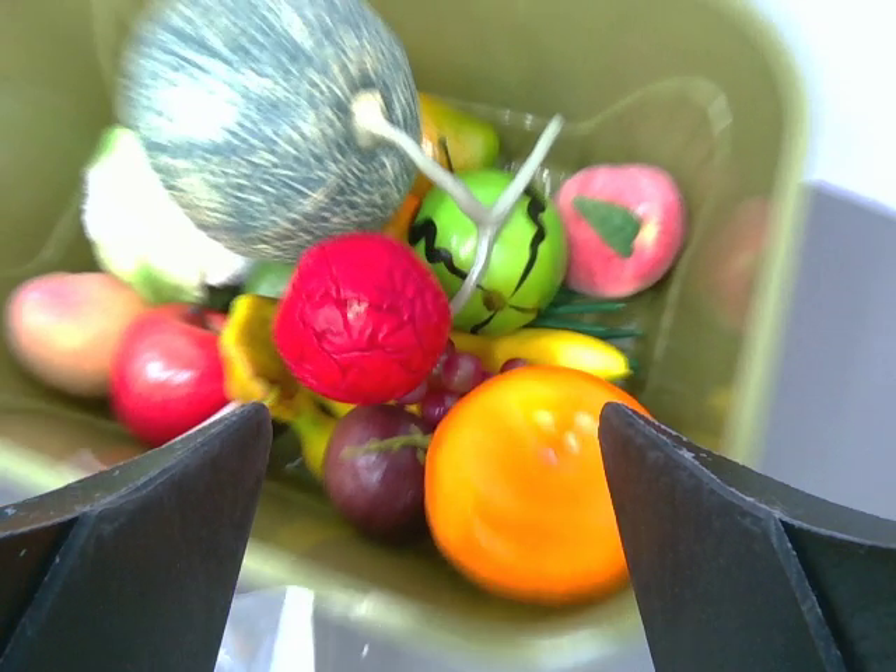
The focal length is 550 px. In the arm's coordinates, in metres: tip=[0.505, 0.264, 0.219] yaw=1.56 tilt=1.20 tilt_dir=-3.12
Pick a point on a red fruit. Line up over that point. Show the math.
Red fruit: pixel (361, 322)
Where the gripper would land: (443, 437)
Offset right in the picture ≈ -0.028 m
Offset up in the picture ≈ 0.040 m
Picture right, in the arm's axes = (cos(yaw), sin(yaw)) = (cos(1.56), sin(1.56)) = (0.011, 1.000)
Picture up, in the arm's axes = (-sin(yaw), cos(yaw)) = (-1.000, 0.011)
Move = offset right × picture right + offset up × picture up = -0.028 × (0.011, 1.000) + 0.040 × (-1.000, 0.011) = (-0.040, -0.028) m
New position = tip + move = (0.505, 0.264) + (-0.040, -0.028) = (0.465, 0.236) m
Length of the move = √((-0.040)² + (-0.028)²) = 0.049 m
Lined up to begin with (within 0.02 m)? 0.049 ≥ 0.02, so no
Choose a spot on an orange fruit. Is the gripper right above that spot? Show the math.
Orange fruit: pixel (521, 517)
Where the gripper would land: (443, 437)
Offset right in the picture ≈ 0.025 m
Offset up in the picture ≈ -0.026 m
Picture right, in the arm's axes = (cos(yaw), sin(yaw)) = (cos(1.56), sin(1.56)) = (0.011, 1.000)
Picture up, in the arm's axes = (-sin(yaw), cos(yaw)) = (-1.000, 0.011)
Move = offset right × picture right + offset up × picture up = 0.025 × (0.011, 1.000) + (-0.026) × (-1.000, 0.011) = (0.026, 0.025) m
New position = tip + move = (0.505, 0.264) + (0.026, 0.025) = (0.531, 0.289) m
Length of the move = √(0.026² + 0.025²) = 0.036 m
Lined up (within 0.02 m)? 0.036 ≥ 0.02, so no
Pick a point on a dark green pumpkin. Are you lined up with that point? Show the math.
Dark green pumpkin: pixel (241, 87)
Where the gripper would land: (443, 437)
Offset right in the picture ≈ -0.067 m
Offset up in the picture ≈ 0.113 m
Picture right, in the arm's axes = (cos(yaw), sin(yaw)) = (cos(1.56), sin(1.56)) = (0.011, 1.000)
Picture up, in the arm's axes = (-sin(yaw), cos(yaw)) = (-1.000, 0.011)
Move = offset right × picture right + offset up × picture up = -0.067 × (0.011, 1.000) + 0.113 × (-1.000, 0.011) = (-0.114, -0.066) m
New position = tip + move = (0.505, 0.264) + (-0.114, -0.066) = (0.391, 0.198) m
Length of the move = √((-0.114)² + (-0.066)²) = 0.132 m
Lined up (within 0.02 m)? 0.132 ≥ 0.02, so no
